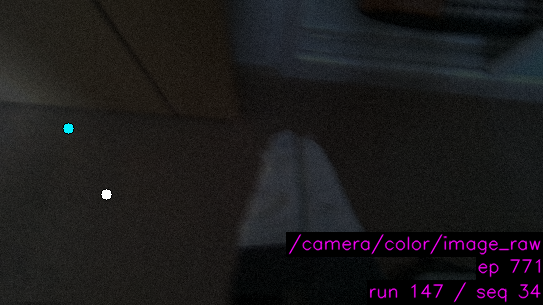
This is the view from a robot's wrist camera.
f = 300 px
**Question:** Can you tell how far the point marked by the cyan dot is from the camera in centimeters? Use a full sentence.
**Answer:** The range from the camera to the point marked by the cyan dot is 73.2 cm.

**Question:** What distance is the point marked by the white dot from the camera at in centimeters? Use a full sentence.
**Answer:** The scene depth at the point marked by the white dot is 69.6 cm.

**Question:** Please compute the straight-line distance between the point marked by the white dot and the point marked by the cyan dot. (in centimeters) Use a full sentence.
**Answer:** The segment joining the point marked by the white dot and the point marked by the cyan dot has a length of 19.8 cm.

